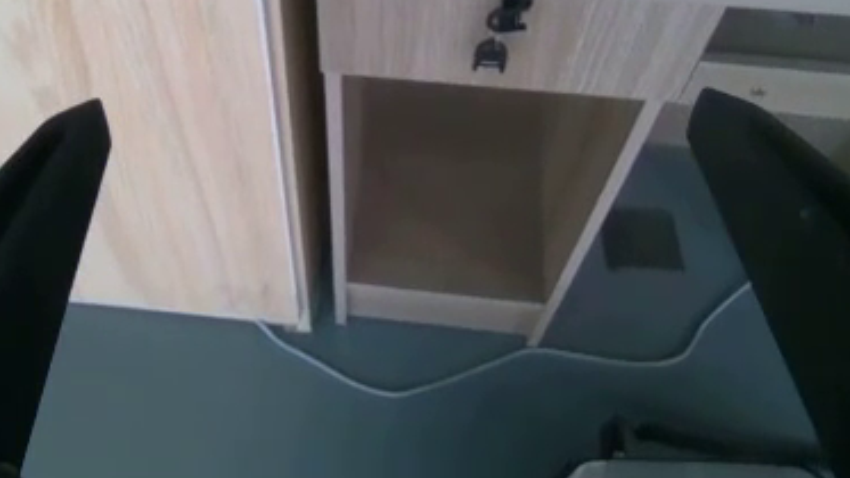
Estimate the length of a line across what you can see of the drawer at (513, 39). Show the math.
Actual size ≈ 29.6 cm
Edges: (319, 26), (701, 53)
Size in pixels = √((701 - 319)² + (53 - 26)²) = 383 px
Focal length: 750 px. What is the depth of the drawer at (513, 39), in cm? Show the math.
Distance = focal length × actual size / size in pixels = 750 × 29.6 / 383 = 58.0 cm
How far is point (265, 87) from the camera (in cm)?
63.4
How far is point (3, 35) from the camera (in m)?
0.61
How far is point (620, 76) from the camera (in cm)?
60.0
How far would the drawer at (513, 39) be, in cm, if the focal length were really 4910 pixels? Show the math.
Distance = focal length × actual size / size in pixels = 4910 × 29.6 / 383 = 379.5 cm
